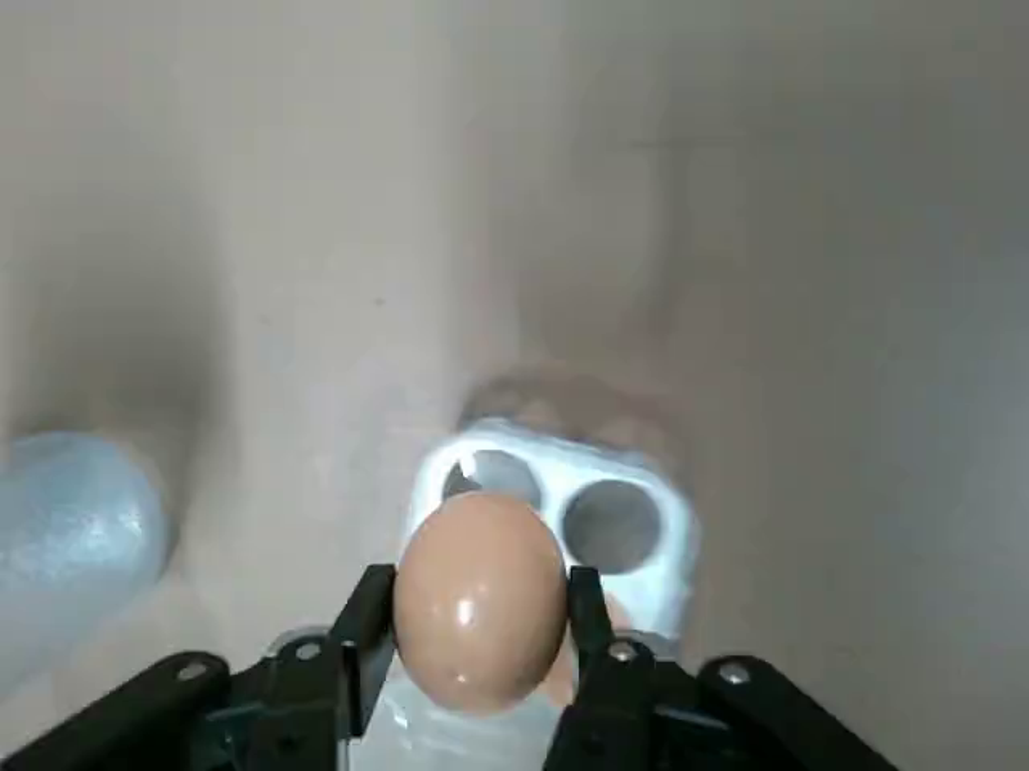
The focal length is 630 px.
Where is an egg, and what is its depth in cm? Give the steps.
Pixel: (479, 599)
Endpoints: (472, 490), (487, 713)
Span in the image = sqrt((487 - 472)**2 + (713 - 490)**2) = 224 px
Actual span ~ 4.9 cm
Distance from the camera = focal length * actual span / span in the image = 630 * 4.9 / 224 = 13.8 cm
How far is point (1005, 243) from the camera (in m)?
0.225
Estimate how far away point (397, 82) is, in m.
0.233
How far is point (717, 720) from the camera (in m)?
0.097
